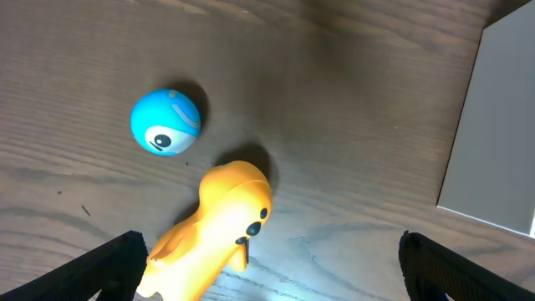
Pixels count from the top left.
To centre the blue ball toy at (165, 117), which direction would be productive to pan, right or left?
Left.
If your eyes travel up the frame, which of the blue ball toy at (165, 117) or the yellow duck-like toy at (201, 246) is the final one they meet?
The blue ball toy.
